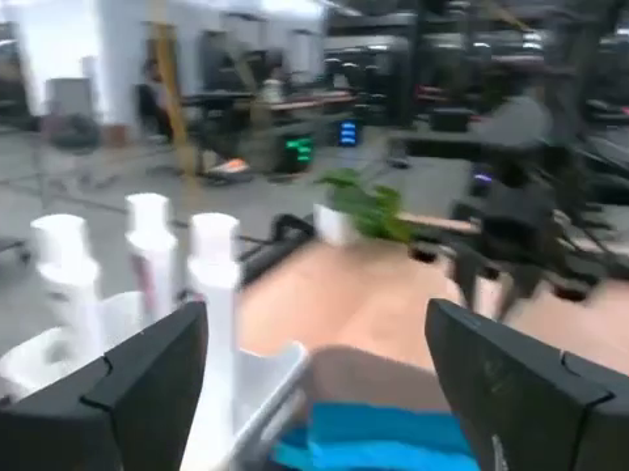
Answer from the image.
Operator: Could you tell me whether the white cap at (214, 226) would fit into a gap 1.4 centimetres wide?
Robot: no
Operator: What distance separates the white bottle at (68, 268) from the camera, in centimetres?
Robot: roughly 27.4 centimetres
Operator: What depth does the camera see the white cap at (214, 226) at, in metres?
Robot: roughly 0.279 metres
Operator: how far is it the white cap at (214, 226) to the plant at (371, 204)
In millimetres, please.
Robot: roughly 451 millimetres
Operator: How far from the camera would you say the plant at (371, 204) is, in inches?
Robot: roughly 26.9 inches
